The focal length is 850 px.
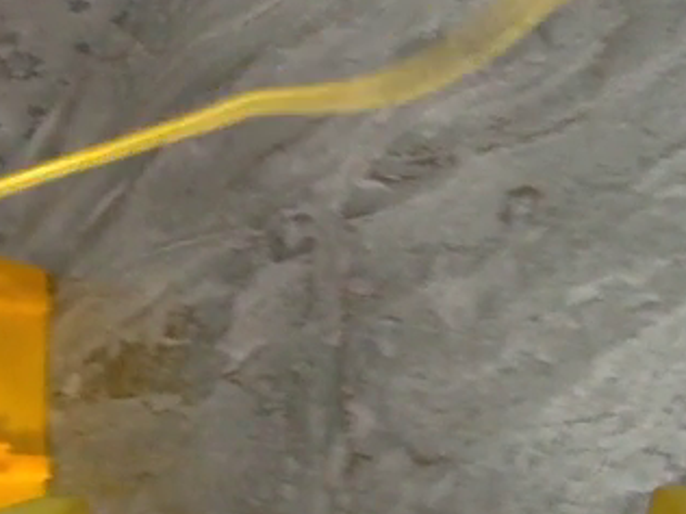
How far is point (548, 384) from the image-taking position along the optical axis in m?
0.233

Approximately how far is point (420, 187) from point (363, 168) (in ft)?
0.102

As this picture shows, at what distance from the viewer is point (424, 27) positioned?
0.301 meters

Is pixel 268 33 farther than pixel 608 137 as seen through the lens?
Yes

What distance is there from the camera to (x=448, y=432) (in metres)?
0.254

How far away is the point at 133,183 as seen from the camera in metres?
0.431

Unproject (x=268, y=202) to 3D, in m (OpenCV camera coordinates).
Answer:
(-0.030, -0.022, 0.344)

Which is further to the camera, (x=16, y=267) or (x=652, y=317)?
(x=16, y=267)

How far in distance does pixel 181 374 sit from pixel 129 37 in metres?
0.215

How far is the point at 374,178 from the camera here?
30.2 cm

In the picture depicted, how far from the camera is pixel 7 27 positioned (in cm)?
50.4

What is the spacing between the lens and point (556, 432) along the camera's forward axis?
0.228 m

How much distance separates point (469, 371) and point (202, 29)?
24.4 centimetres

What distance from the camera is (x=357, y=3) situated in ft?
1.090

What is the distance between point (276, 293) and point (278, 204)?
1.45 inches

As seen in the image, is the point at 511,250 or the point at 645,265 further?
the point at 511,250

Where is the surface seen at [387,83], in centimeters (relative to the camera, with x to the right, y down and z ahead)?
(1.6, -6.4, 30.8)
